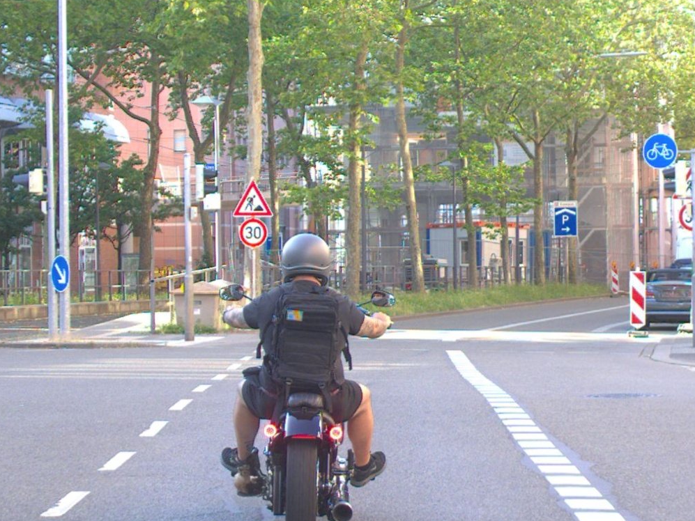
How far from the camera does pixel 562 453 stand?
17.6m

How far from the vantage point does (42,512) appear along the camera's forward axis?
13772mm

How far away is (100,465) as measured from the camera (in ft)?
55.2

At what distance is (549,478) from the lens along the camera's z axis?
1568 centimetres

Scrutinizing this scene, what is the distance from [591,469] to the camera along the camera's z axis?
16.3 meters

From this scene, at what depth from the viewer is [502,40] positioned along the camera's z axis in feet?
240

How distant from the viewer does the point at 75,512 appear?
13.7m

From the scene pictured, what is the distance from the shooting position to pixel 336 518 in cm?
1181
